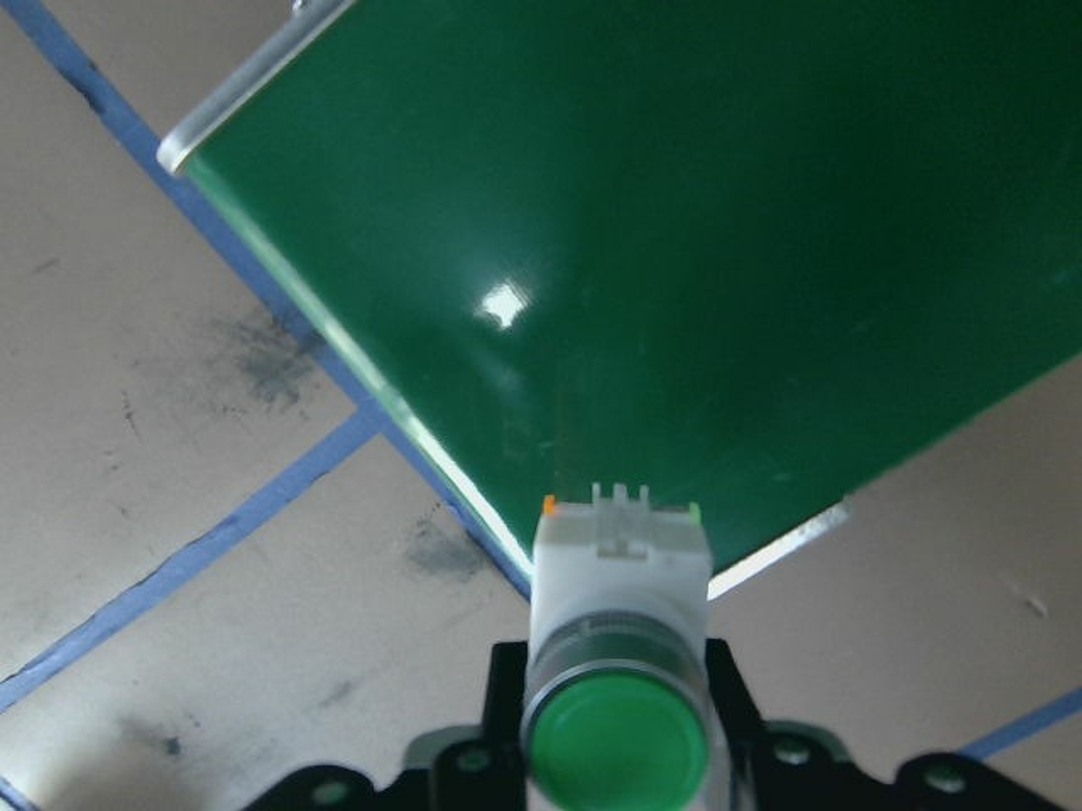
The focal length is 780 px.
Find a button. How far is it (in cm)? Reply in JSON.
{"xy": [617, 678], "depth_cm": 10.5}
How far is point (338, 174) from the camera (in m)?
0.167
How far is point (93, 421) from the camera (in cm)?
26.8
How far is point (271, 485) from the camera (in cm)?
27.3
